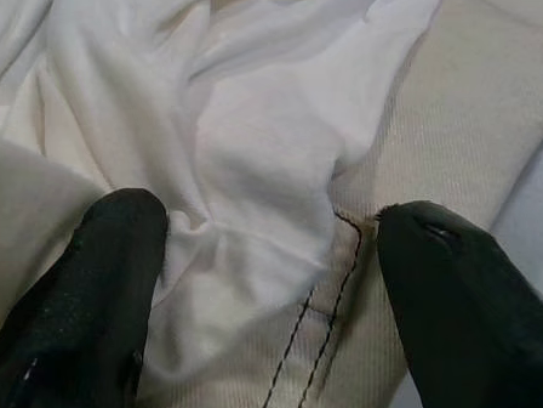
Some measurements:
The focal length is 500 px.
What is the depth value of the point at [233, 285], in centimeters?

About 9 cm

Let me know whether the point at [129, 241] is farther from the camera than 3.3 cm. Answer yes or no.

Yes

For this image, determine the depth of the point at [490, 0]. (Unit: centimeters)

About 19 cm

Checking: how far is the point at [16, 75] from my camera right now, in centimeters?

About 13 cm

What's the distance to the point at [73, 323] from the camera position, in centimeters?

About 6 cm

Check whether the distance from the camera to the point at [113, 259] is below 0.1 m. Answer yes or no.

Yes

